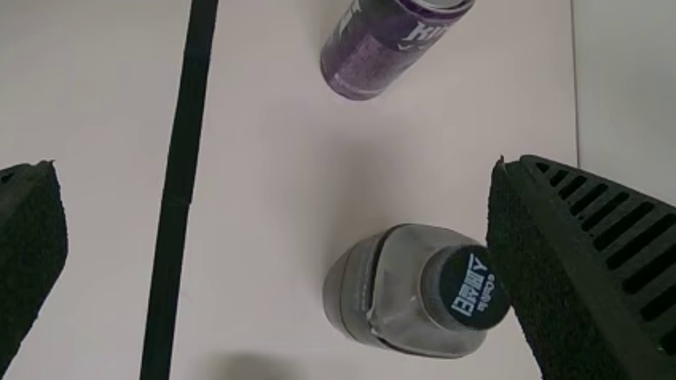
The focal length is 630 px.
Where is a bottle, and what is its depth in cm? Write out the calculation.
Pixel: (418, 289)
Edge pixels: (403, 352), (432, 226)
Span in the image = sqrt((432 - 403)**2 + (352 - 226)**2) = 129 px
Actual span ~ 6.5 cm
Depth = focal length * actual span / span in the image = 630 * 6.5 / 129 = 31.7 cm
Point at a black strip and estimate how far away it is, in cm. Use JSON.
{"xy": [180, 173], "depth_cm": 42.8}
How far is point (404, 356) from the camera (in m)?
0.434
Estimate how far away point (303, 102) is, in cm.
46.3
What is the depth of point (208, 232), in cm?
42.3
